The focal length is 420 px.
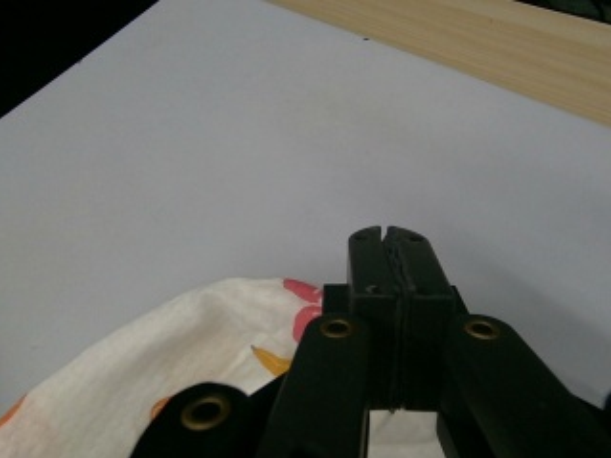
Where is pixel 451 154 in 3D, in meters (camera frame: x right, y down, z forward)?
(0.071, -0.036, 0.197)

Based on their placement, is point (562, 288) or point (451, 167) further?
point (451, 167)

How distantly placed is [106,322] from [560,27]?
1.017 feet

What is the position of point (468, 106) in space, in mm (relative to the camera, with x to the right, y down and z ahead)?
(84, -64, 209)

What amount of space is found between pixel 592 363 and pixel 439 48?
0.215 m

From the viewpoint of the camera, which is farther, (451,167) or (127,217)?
(127,217)

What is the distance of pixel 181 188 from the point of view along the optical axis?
240mm

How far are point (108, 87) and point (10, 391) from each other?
0.697 ft

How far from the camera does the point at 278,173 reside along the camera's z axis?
22.4cm

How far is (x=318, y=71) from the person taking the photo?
258 millimetres

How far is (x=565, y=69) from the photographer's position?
230 mm

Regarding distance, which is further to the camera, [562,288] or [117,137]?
[117,137]

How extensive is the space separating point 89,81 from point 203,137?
5.37 inches

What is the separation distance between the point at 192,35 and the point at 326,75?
131 millimetres

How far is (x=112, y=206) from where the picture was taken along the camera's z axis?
249 millimetres

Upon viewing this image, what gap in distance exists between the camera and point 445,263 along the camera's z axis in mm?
169

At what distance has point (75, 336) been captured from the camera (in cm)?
20.8

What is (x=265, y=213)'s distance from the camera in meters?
0.212

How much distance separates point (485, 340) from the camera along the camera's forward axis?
69mm

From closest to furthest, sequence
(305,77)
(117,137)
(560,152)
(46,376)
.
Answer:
(560,152), (46,376), (305,77), (117,137)

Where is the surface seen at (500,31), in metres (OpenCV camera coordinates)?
(0.128, -0.129, 0.261)

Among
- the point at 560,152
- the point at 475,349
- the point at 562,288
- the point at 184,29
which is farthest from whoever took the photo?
the point at 184,29

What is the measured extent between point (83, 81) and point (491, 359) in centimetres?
35.8
